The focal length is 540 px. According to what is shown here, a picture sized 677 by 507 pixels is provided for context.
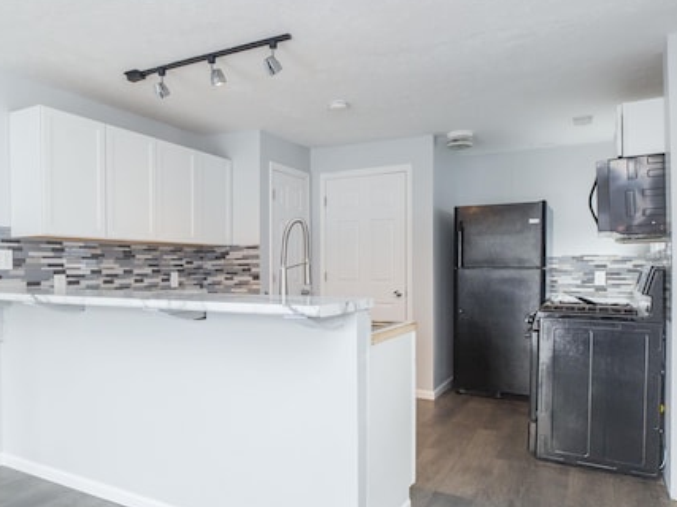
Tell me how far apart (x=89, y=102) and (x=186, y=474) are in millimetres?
2572

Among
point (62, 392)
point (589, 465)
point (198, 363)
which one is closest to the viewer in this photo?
point (198, 363)

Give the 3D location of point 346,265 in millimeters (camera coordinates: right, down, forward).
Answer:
(63, 115, 5164)

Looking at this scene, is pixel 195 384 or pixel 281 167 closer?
pixel 195 384

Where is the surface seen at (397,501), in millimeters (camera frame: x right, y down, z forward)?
(258, 1116, 2425)

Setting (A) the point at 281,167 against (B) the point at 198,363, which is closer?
(B) the point at 198,363

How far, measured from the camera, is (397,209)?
4945mm

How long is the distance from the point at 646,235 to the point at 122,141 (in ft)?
10.2

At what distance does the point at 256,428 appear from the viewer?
7.10ft

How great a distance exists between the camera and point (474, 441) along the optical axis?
367cm

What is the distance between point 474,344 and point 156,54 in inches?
141

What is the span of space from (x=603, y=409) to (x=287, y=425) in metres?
2.00

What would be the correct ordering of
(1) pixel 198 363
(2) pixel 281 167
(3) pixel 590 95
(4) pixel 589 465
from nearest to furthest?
(1) pixel 198 363, (4) pixel 589 465, (3) pixel 590 95, (2) pixel 281 167

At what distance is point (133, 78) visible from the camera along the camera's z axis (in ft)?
10.0

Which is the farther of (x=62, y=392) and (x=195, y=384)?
(x=62, y=392)

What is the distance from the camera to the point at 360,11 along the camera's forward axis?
244cm

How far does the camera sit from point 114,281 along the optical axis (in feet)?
12.2

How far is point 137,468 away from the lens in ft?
8.06

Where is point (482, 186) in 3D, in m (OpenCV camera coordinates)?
(1.45, -0.69, 5.69)

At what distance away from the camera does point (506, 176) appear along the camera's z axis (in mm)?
5607

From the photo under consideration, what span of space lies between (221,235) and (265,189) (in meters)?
0.56

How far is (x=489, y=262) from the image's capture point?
4.90 meters

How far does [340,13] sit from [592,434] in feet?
8.72
